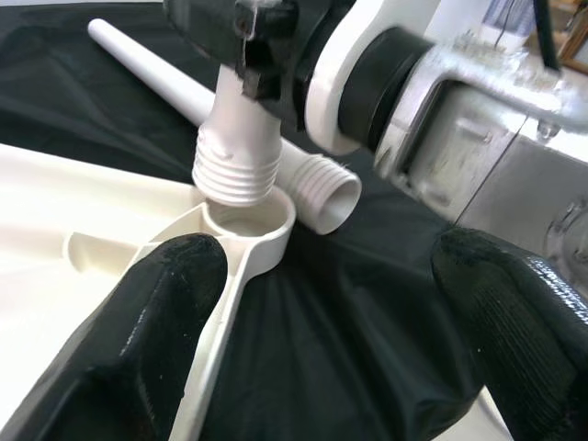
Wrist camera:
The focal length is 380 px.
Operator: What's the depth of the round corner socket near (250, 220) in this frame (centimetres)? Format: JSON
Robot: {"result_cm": 24.3}
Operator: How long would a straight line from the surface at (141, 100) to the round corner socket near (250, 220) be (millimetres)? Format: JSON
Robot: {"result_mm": 186}
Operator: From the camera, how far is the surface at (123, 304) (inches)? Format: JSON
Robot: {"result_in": 2.5}
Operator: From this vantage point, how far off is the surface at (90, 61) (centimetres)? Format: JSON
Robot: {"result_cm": 38.1}
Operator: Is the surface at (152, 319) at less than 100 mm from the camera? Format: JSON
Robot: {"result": true}
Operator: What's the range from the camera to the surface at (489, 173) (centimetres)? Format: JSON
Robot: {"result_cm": 10.7}
